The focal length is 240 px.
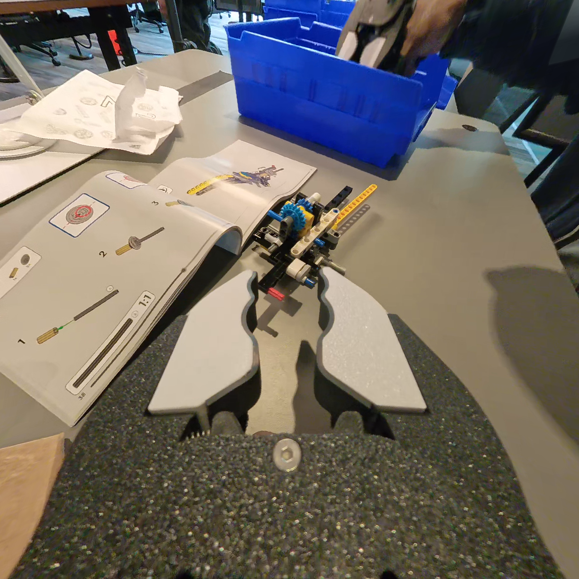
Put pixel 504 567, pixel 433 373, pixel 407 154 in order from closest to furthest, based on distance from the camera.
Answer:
1. pixel 504 567
2. pixel 433 373
3. pixel 407 154

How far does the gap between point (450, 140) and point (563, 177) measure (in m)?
0.20

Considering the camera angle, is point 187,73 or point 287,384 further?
point 187,73

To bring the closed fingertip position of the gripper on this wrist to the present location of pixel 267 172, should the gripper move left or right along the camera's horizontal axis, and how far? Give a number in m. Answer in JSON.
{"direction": "left", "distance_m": 0.028}

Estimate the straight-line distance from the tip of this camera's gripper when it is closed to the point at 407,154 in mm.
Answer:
383

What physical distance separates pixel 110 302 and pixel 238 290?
0.11m

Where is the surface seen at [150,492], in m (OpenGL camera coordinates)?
(-0.025, -0.037, -0.045)

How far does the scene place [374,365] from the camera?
73mm

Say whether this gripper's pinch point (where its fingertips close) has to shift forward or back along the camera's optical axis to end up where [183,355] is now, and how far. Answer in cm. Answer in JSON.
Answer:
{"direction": "back", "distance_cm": 6.7}

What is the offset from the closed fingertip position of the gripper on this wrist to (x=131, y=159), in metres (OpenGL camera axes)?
(-0.193, 0.150, -0.154)

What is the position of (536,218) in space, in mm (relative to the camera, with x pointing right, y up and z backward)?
(330, 95, -325)

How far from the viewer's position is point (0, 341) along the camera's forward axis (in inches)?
6.05

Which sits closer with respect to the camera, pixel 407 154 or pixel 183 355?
pixel 183 355

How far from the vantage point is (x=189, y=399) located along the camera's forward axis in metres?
0.06

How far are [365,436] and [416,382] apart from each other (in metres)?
0.03

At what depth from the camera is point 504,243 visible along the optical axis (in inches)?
11.22

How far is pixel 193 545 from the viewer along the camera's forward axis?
39 millimetres

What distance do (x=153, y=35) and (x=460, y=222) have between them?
5.71m

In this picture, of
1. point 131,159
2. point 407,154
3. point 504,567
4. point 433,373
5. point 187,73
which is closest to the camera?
point 504,567

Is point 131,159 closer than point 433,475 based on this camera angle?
No

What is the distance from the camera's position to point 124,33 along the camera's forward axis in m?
1.71

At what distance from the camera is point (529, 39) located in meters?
0.32

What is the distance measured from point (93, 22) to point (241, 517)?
235.1 centimetres

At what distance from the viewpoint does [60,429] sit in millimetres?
135

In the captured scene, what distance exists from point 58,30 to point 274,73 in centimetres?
178.9

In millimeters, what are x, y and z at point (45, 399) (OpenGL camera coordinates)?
(-142, -64, -141)

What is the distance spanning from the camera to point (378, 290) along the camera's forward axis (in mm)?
222
